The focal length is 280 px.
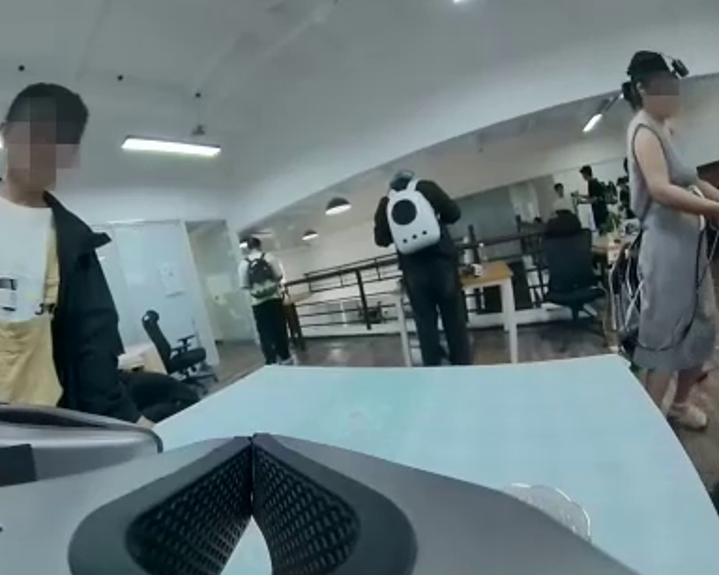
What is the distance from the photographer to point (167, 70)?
6.548 feet

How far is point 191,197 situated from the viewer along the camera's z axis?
3.469 meters

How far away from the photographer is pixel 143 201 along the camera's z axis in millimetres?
2794

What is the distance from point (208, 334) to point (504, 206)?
21.205 feet

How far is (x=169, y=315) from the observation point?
292.9cm

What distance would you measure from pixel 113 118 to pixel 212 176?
1804 mm

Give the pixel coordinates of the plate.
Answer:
(551,508)

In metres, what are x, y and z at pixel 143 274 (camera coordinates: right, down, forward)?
(-2.512, -0.176, 2.685)

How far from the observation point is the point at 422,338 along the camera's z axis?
7.249 ft

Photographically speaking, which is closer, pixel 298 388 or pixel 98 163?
pixel 298 388

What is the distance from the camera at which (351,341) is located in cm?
367.2

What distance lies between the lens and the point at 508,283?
2.099 m

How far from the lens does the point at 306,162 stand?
3515mm

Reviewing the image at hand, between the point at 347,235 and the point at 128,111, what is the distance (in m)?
4.716

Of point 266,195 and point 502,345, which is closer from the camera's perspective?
point 502,345

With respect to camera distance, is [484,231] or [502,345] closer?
[502,345]

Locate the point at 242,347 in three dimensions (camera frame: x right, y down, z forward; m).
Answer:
(-1.837, 0.983, 4.218)

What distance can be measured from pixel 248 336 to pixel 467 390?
4.118 meters
